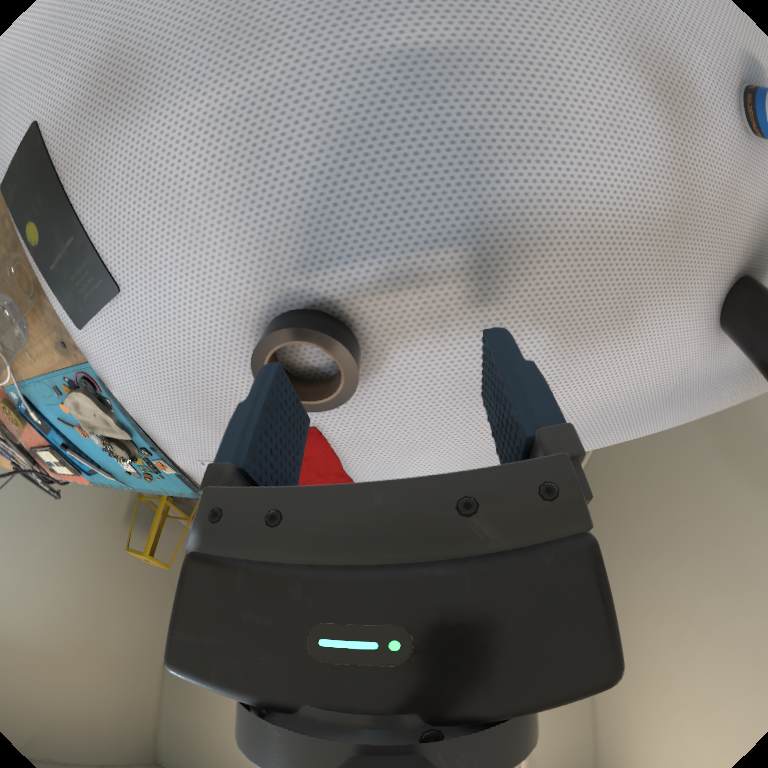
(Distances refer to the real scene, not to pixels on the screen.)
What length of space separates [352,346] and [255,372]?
54 mm

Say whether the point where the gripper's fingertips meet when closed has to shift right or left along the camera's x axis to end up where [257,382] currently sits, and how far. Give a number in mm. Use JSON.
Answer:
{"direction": "left", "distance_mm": 50}

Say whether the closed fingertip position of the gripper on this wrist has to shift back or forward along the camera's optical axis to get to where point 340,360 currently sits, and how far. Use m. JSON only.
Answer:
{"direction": "forward", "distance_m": 0.020}

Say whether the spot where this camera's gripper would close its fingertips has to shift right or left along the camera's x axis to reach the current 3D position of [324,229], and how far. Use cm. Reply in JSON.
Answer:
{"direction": "left", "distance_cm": 2.7}

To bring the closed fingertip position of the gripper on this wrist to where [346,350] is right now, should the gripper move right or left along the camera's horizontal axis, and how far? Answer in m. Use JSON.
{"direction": "left", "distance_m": 0.019}

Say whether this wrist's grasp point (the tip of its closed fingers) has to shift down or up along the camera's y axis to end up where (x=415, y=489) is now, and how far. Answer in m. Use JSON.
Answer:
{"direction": "down", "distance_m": 0.024}

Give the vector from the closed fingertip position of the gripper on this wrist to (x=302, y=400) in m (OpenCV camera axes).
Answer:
(-0.047, 0.011, 0.040)

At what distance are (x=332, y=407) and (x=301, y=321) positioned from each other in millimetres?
54

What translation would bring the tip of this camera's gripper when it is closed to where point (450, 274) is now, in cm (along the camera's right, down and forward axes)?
(3.0, -5.0, 0.7)

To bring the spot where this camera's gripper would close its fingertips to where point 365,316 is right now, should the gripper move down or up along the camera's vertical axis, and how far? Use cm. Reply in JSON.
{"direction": "up", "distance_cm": 3.2}

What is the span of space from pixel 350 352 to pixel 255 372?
0.175 feet

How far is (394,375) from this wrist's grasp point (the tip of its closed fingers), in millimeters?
51

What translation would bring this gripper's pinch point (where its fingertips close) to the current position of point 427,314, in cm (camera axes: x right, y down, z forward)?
(2.1, -3.3, 2.3)

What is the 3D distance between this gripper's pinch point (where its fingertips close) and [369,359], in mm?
45

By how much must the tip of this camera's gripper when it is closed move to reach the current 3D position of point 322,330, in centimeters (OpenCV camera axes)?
(-2.9, -2.3, 1.0)

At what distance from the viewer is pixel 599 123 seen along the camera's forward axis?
79mm

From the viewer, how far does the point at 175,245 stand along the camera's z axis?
0.122 metres

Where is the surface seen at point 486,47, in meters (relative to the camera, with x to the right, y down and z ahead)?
(0.040, -0.131, 0.065)

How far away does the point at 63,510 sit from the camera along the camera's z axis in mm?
1151

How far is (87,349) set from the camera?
162mm
